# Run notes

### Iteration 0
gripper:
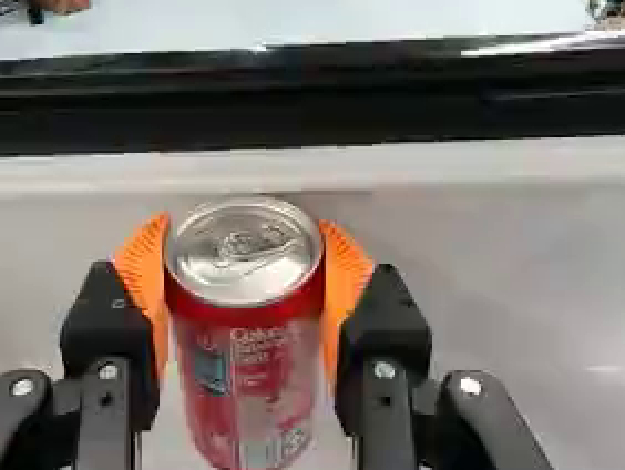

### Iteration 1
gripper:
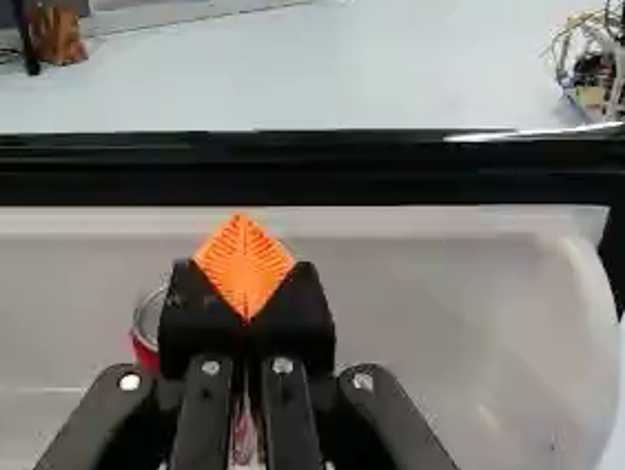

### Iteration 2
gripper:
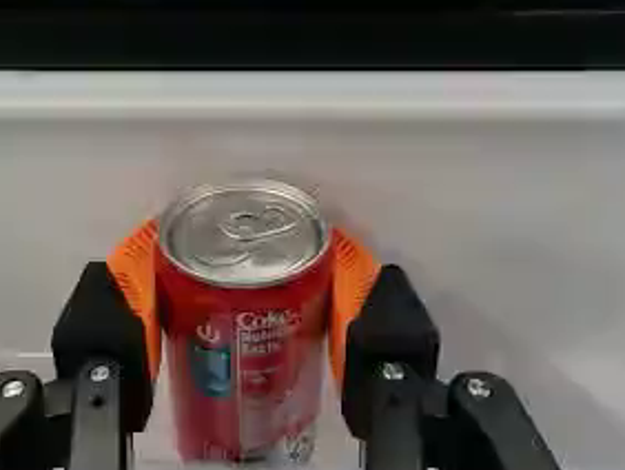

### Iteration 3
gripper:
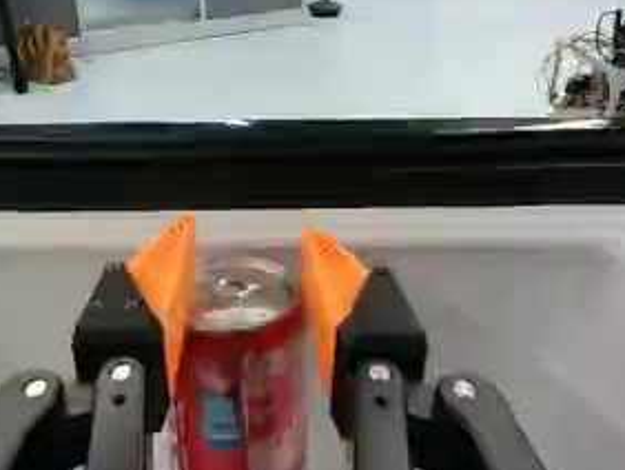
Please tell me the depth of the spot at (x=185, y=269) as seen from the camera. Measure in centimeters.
Around 17.5cm.
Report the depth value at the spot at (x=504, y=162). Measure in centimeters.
Around 21.8cm.
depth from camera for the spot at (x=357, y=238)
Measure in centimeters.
Around 22.3cm.
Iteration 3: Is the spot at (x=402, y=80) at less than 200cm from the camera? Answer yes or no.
No.
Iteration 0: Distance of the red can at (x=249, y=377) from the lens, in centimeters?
Around 18.4cm.
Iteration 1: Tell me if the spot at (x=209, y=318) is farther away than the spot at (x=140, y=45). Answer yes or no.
No.
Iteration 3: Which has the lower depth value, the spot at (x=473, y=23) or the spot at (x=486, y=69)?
The spot at (x=486, y=69).
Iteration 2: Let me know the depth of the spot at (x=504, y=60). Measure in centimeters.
Around 16.8cm.
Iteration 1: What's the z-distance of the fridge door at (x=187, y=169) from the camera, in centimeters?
Around 24.9cm.
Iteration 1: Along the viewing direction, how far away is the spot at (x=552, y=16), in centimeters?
Around 358.4cm.
